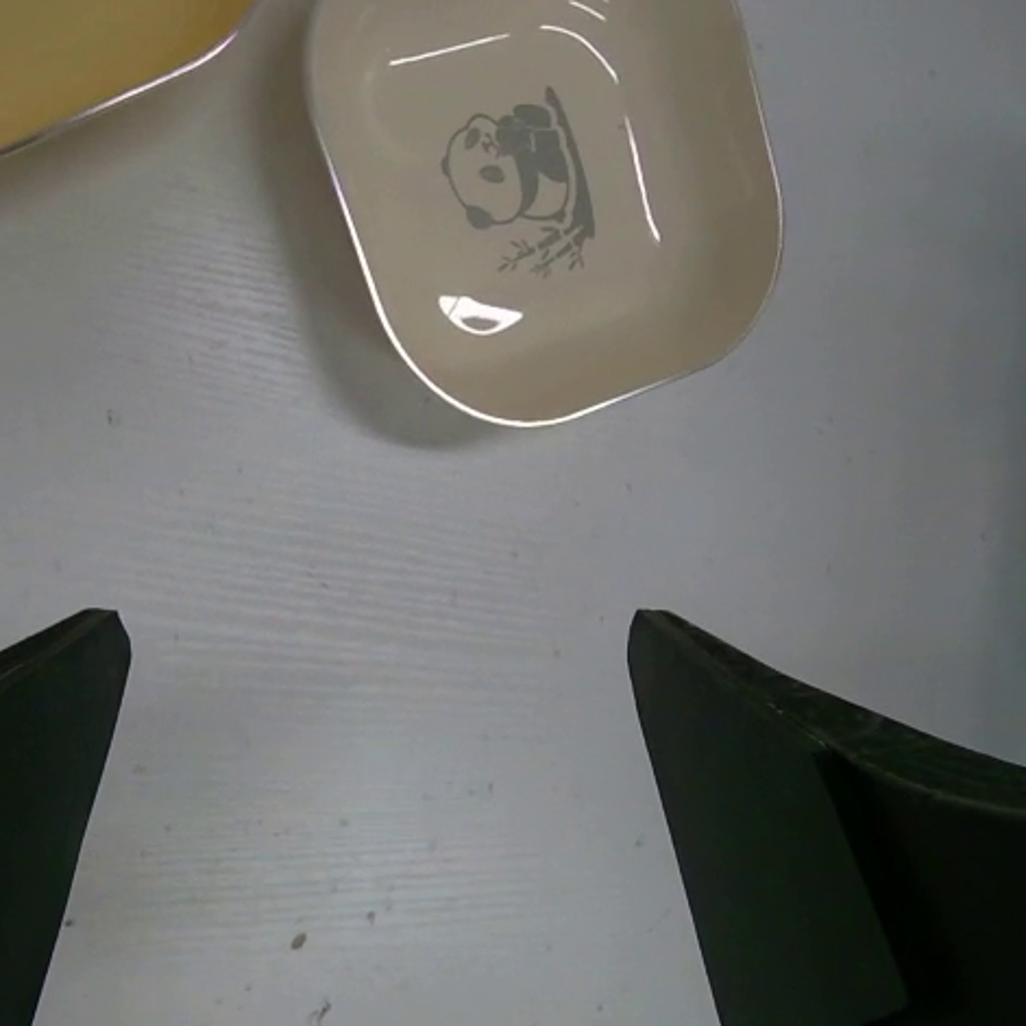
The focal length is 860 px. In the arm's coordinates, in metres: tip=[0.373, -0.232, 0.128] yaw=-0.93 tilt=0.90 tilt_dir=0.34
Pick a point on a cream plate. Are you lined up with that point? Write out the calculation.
Cream plate: pixel (554, 164)
Spot straight below the gripper: (252, 573)
Error right in the picture ≈ 0.102 m
Error up in the picture ≈ 0.135 m
Picture right, in the arm's axes = (cos(yaw), sin(yaw)) = (cos(-0.93), sin(-0.93)) = (0.598, -0.802)
Picture up, in the arm's axes = (-sin(yaw), cos(yaw)) = (0.802, 0.598)
Move = error right × picture right + error up × picture up = 0.102 × (0.598, -0.802) + 0.135 × (0.802, 0.598) = (0.169, -0.001) m
Target = tip + move = (0.373, -0.232) + (0.169, -0.001) = (0.542, -0.233) m
Length of the move = √(0.169² + (-0.001)²) = 0.169 m
Lined up (within 0.02 m)? 0.169 ≥ 0.02, so no
